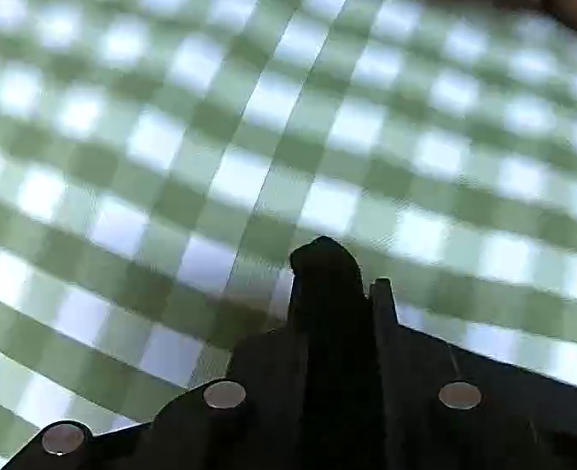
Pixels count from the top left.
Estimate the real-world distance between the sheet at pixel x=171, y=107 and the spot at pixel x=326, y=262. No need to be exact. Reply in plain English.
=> Estimated: 65 mm.
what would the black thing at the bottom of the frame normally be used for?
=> It looks like part of the gripper, which is normally used for grasping and holding objects.
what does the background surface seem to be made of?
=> It seems to be made of woven fabric.
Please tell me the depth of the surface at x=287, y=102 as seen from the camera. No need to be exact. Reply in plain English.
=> The depth is 152 mm.
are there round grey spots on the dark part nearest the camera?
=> Yes, there are a few round grey spots on it.
